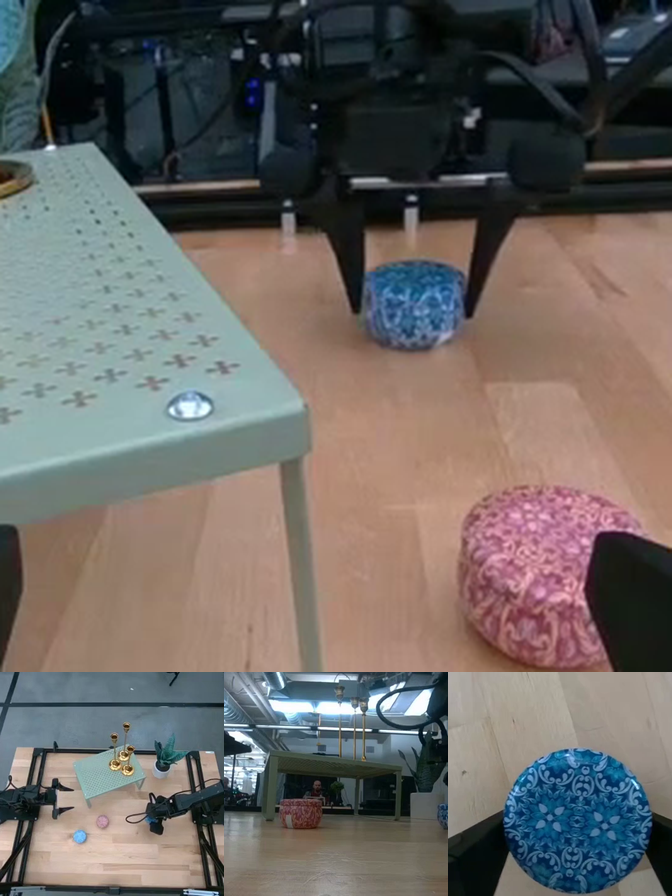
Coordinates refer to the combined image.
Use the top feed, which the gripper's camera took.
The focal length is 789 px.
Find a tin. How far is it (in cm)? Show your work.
Position in the image: (418, 302)
Edge pixels: (365, 305), (462, 305)
Apparent size = 462 − 365 = 97 px
Actual size ≈ 5.9 cm
Depth = focal length × actual size ÷ apparent size = 789 × 5.9 ÷ 97 = 48.0 cm
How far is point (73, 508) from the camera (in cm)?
15.5
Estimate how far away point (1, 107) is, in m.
0.513
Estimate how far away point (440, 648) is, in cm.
28.5
